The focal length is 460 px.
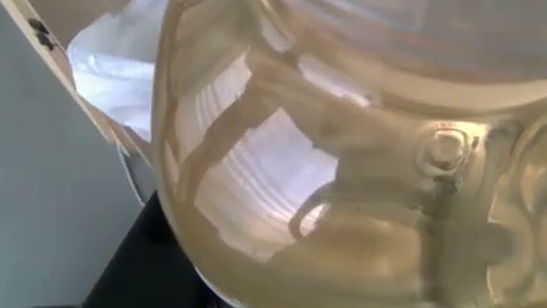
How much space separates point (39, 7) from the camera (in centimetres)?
62.1

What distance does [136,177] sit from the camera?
4.232 feet

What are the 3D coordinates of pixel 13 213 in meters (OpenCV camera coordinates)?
(-0.683, 0.155, 1.275)

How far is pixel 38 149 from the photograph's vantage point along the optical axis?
4.482 ft

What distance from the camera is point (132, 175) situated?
129.4cm

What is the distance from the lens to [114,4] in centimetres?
62.7

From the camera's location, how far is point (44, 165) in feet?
4.399

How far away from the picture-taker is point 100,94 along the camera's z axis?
1.538ft

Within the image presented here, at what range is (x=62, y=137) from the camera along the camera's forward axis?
4.535 feet

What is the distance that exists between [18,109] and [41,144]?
0.158 metres

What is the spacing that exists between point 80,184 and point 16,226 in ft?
0.597

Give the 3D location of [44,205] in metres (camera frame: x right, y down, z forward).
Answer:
(-0.609, 0.135, 1.283)

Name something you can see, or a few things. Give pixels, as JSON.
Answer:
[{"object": "bottle", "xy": [430, 185]}]

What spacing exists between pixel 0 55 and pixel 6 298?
0.811 meters
